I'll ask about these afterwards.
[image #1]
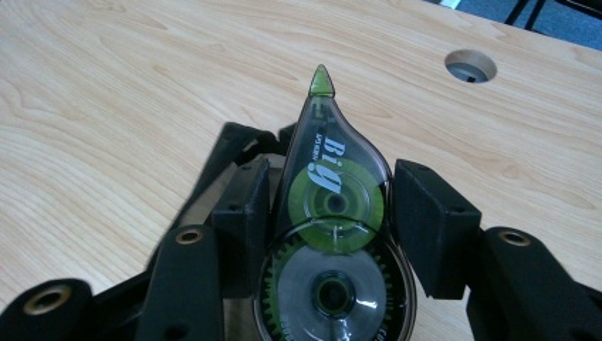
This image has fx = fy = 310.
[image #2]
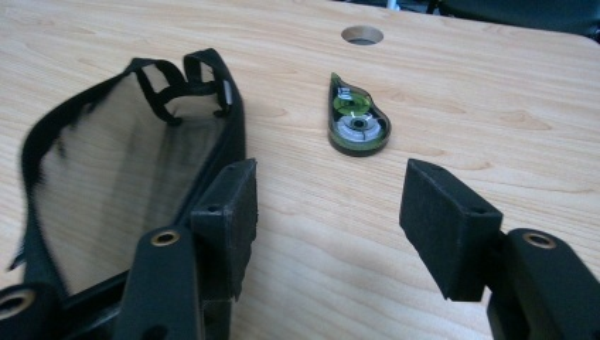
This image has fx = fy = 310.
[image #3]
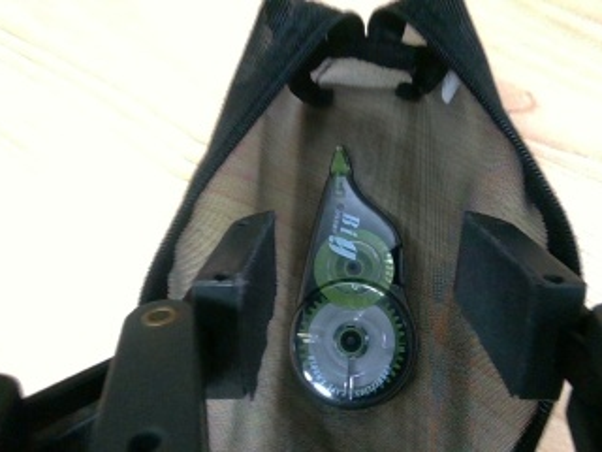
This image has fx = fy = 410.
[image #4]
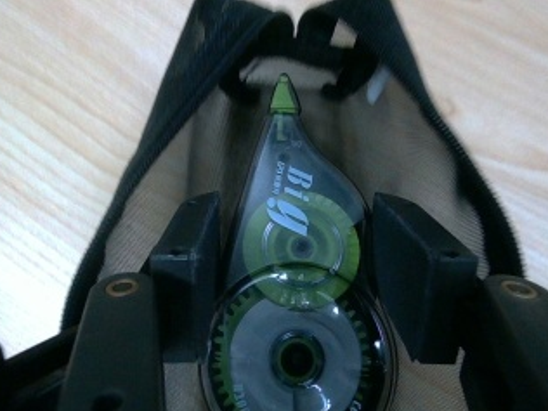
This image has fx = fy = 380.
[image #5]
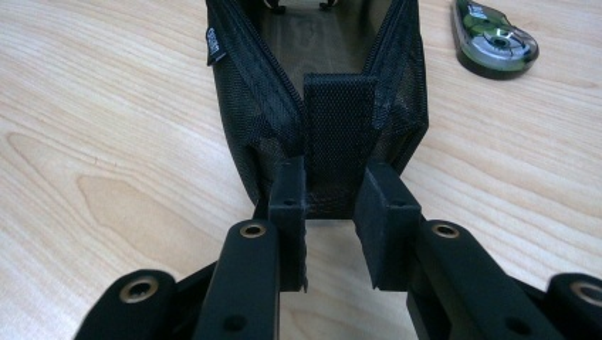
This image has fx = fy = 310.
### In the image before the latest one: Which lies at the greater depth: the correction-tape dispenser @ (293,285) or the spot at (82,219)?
the spot at (82,219)

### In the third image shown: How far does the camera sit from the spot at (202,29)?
0.205 meters

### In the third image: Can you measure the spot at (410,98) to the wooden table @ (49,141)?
0.172 meters

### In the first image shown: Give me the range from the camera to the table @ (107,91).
0.308 meters

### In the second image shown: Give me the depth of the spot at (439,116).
0.265 meters

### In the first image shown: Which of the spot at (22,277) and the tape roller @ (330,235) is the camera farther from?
the spot at (22,277)

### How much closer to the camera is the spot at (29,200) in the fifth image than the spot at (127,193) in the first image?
0.096 meters

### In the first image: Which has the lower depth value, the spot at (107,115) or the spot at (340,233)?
the spot at (340,233)

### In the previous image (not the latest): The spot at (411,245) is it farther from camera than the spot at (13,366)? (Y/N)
Y

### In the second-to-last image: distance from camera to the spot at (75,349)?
0.051 meters

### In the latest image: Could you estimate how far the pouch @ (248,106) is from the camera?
0.094 meters

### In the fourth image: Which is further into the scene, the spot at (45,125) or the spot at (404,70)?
the spot at (45,125)

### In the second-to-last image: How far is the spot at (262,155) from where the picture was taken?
0.095 meters

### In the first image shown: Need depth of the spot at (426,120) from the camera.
0.274 meters

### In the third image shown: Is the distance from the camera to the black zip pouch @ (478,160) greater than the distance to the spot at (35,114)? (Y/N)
N

